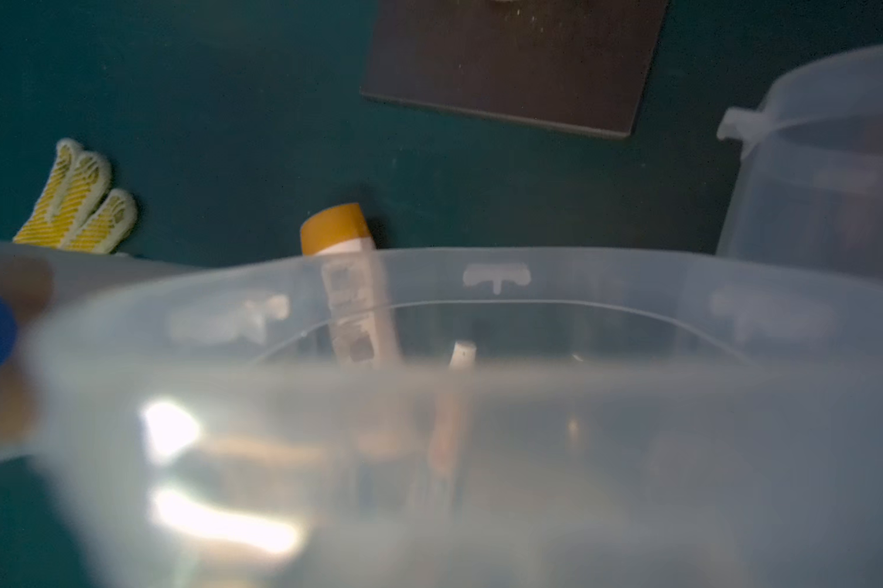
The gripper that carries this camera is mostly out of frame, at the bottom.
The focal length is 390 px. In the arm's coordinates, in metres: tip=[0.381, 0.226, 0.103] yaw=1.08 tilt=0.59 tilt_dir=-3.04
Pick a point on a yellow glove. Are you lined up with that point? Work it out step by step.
Yellow glove: pixel (66, 225)
Going straight down, the gripper lands at: (561, 452)
Error right in the picture ≈ -0.390 m
Error up in the picture ≈ 0.126 m
Picture right, in the arm's axes = (cos(yaw), sin(yaw)) = (cos(1.08), sin(1.08)) = (0.471, 0.882)
Picture up, in the arm's axes = (-sin(yaw), cos(yaw)) = (-0.882, 0.471)
Move = error right * picture right + error up * picture up = -0.390 * (0.471, 0.882) + 0.126 * (-0.882, 0.471) = (-0.295, -0.285) m
Goal = tip + move = (0.381, 0.226) + (-0.295, -0.285) = (0.086, -0.059) m
Distance to move = sqrt((-0.295)^2 + (-0.285)^2) = 0.410 m
Lined up (within 0.02 m)? 0.410 >= 0.02, so no
